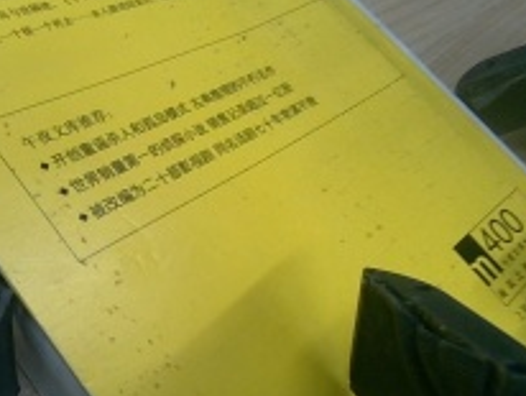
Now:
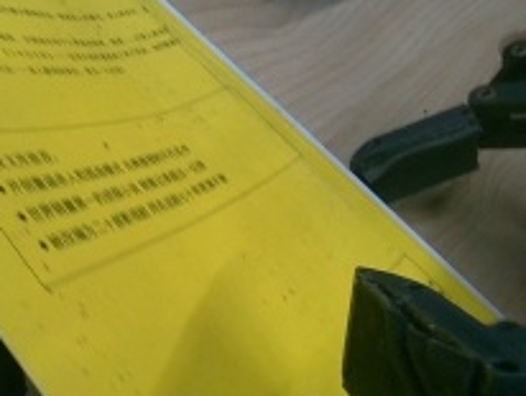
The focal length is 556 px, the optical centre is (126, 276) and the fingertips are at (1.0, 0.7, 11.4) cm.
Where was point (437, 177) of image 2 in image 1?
out of view
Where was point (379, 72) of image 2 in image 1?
out of view
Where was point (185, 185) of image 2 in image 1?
[263, 114]
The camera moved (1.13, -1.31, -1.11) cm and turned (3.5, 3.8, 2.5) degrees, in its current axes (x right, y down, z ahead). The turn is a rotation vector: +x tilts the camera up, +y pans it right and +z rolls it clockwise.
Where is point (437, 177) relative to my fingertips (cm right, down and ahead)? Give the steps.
Same point in image 1: out of view, so can't triangulate
Depth ≈ 18.7 cm
Right of the camera = (x - centre x) × depth / focal length = (437 - 126) × 18.7 / 556 = 10.5 cm
Down from the camera = (y - centre y) × depth / focal length = (177 - 276) × 18.7 / 556 = -3.3 cm
From the fingertips = (right, down, depth) - fingertips = (10.5, -3.3, 18.7) - (1.0, 0.7, 11.4) = (9.5, -4.0, 7.3) cm
Between the fingers? no
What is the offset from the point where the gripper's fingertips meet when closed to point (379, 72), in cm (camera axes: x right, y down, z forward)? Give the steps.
Same point in image 1: out of view, so can't triangulate
Depth ≈ 24.8 cm
Right of the camera = (x - centre x) × depth / focal length = (379 - 126) × 24.8 / 556 = 11.3 cm
Down from the camera = (y - centre y) × depth / focal length = (72 - 276) × 24.8 / 556 = -9.1 cm
From the fingertips = (right, down, depth) - fingertips = (11.3, -9.1, 24.8) - (1.0, 0.7, 11.4) = (10.3, -9.8, 13.4) cm
Between the fingers? no
